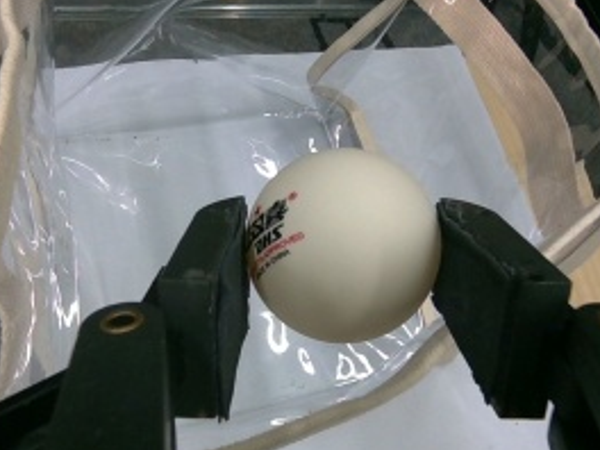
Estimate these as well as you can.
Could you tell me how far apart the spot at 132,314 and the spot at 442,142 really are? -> Roughly 38 cm.
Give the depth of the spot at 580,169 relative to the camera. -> Approximately 21 cm.
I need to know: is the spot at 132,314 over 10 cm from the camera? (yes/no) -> No
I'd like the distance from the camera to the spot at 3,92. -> Roughly 12 cm from the viewpoint.
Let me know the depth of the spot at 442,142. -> Depth: 41 cm.
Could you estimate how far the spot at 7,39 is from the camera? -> The camera is 12 cm from the spot at 7,39.
